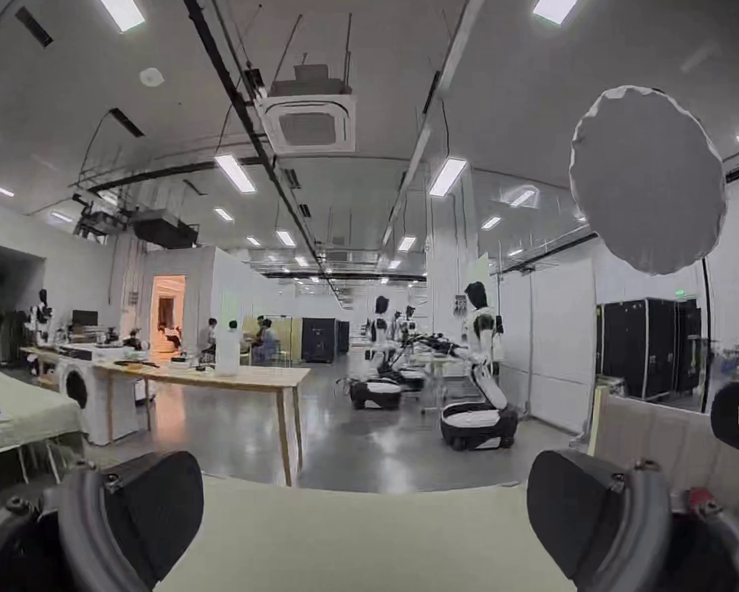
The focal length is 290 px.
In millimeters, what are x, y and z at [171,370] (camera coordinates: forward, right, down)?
(1771, -1483, 540)

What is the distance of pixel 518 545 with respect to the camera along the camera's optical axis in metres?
0.544

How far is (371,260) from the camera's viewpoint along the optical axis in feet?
29.599

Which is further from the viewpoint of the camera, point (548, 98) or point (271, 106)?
point (548, 98)

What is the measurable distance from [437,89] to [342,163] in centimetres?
384.5

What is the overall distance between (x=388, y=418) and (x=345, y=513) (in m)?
2.709

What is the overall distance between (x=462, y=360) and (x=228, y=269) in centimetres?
668.4

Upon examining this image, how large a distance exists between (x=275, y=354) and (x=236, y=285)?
2471 millimetres

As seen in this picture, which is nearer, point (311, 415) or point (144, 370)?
point (144, 370)

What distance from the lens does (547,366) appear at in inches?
110.59

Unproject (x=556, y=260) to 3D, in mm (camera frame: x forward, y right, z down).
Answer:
(8216, 6174, -1237)

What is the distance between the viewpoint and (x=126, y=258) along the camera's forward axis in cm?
563.2

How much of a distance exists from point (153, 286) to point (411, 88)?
25.054 feet

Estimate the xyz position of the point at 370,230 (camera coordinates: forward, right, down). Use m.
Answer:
(9.126, 0.042, -2.099)

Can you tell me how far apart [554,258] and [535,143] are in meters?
4.560

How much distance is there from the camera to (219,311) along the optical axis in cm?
662.7

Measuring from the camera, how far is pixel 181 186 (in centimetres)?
671.2

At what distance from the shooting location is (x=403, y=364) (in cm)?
525.9

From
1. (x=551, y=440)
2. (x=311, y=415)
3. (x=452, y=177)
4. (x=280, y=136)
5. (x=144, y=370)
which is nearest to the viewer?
(x=144, y=370)

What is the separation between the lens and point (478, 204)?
739.1 centimetres

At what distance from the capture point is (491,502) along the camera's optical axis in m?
0.809

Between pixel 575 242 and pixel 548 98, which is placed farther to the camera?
pixel 575 242

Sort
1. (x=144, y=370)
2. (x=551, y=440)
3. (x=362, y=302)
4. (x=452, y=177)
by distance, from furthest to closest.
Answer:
1. (x=362, y=302)
2. (x=452, y=177)
3. (x=551, y=440)
4. (x=144, y=370)
